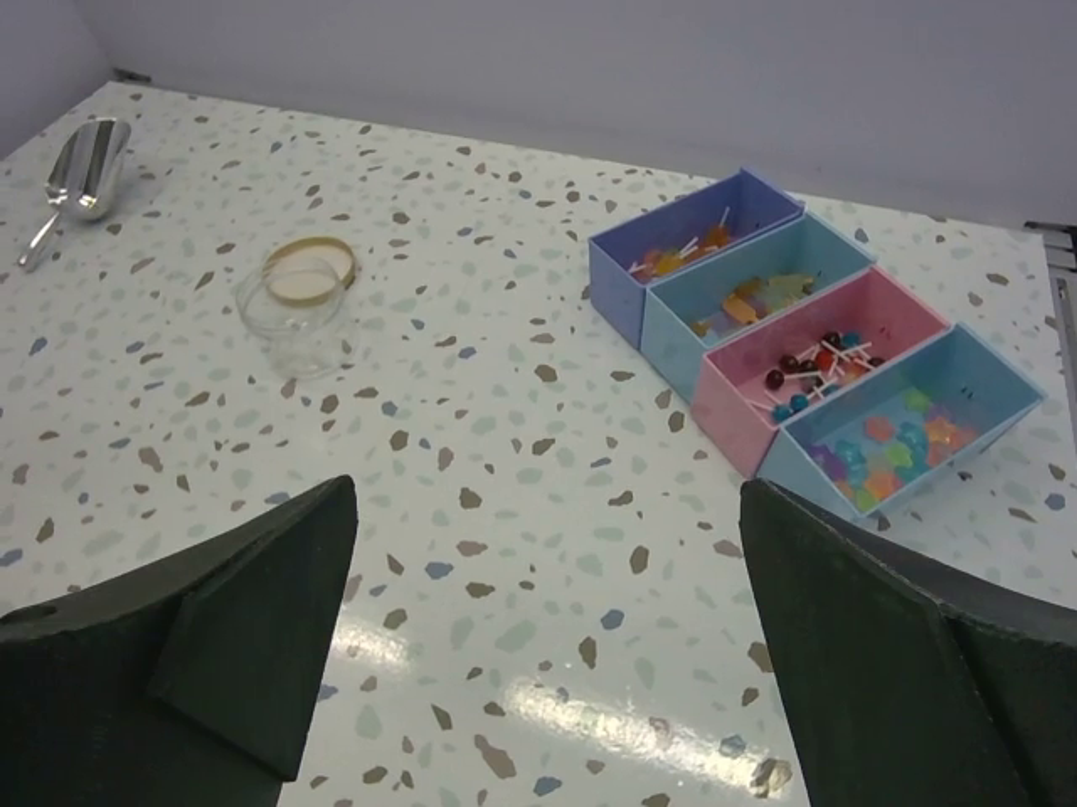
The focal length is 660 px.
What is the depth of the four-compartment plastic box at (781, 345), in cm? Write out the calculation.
True span: about 30.7 cm
Edge pixels: (623, 224), (943, 468)
Apparent span = sqrt((943 - 623)^2 + (468 - 224)^2) = 402 px
Depth = focal length * true span / apparent span = 660 * 30.7 / 402 = 50.4 cm
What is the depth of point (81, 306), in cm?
60.8
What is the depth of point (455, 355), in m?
0.562
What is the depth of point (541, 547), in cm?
45.9
